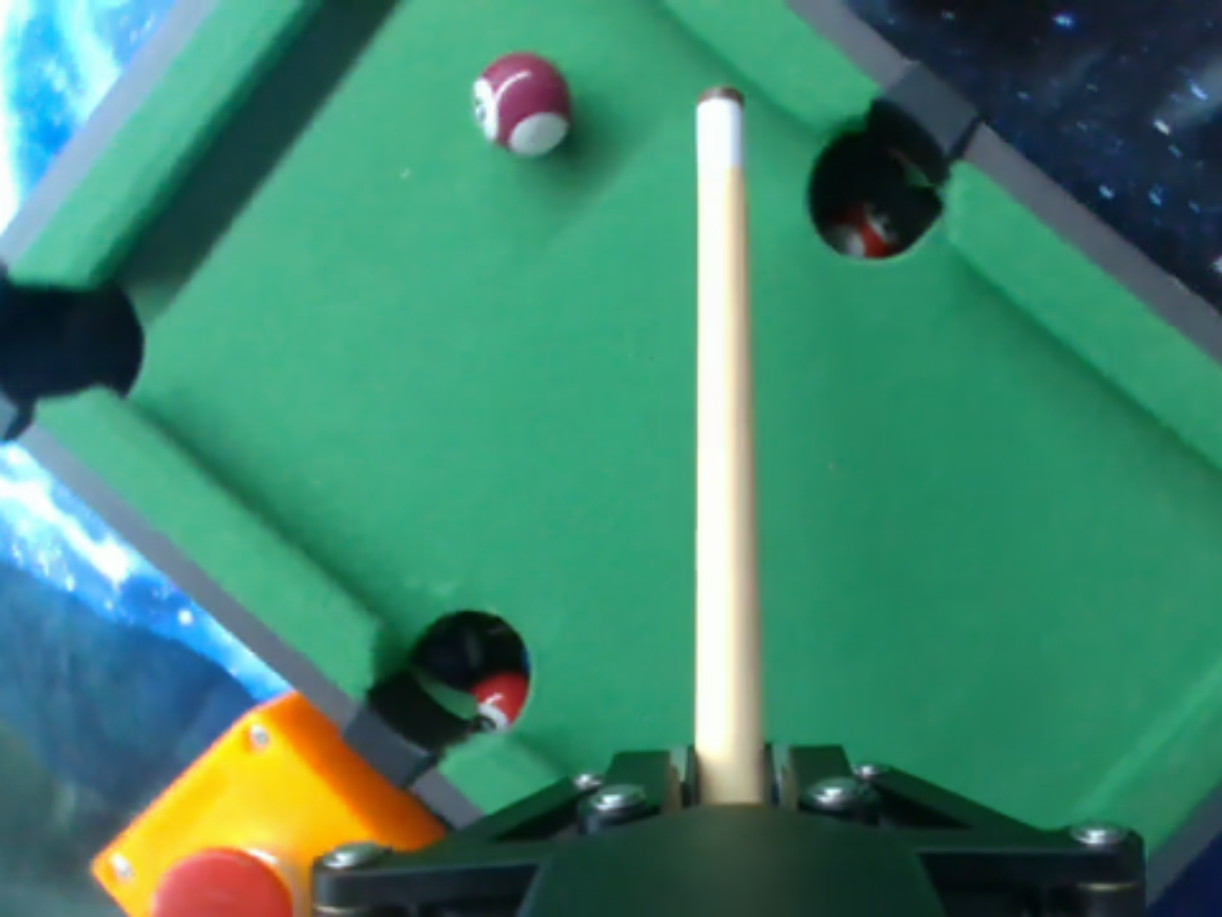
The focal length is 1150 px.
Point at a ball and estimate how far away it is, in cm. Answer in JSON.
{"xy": [523, 98], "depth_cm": 28.7}
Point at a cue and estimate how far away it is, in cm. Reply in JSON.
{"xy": [731, 780], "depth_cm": 16.0}
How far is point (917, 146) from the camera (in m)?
0.289
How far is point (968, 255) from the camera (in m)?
0.289
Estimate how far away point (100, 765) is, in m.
0.393
